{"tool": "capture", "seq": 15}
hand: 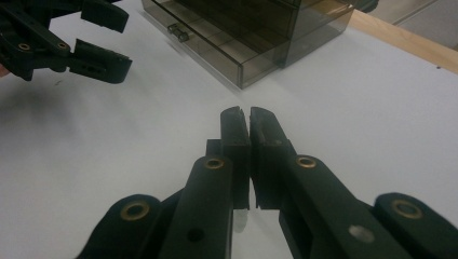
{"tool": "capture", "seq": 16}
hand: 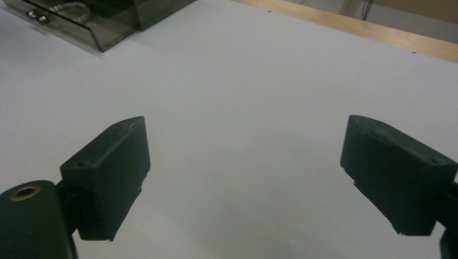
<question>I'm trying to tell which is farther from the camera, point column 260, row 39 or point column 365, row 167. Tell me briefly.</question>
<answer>Point column 260, row 39 is further away.</answer>
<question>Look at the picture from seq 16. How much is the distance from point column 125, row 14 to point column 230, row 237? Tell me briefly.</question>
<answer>approx 0.286 m</answer>
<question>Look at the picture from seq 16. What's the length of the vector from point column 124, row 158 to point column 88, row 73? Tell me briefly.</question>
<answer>Roughly 0.230 m.</answer>
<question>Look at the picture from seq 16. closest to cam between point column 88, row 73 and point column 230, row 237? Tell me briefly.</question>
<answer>That's point column 230, row 237.</answer>
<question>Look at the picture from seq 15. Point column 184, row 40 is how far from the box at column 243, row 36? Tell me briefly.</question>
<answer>Around 0.078 m.</answer>
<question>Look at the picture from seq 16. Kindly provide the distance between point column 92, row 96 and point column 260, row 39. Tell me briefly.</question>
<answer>About 0.211 m, straight-line.</answer>
